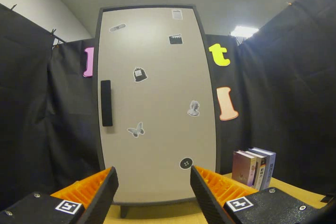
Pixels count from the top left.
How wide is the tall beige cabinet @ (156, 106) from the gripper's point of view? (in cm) Something like 34.0 centimeters.
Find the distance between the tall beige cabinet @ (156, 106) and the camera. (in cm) Approximately 43.4 centimeters.
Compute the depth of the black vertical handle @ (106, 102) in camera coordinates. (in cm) Around 40.6 centimeters.
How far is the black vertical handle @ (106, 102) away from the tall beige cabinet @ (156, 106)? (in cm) Estimated: 13.8 centimeters.
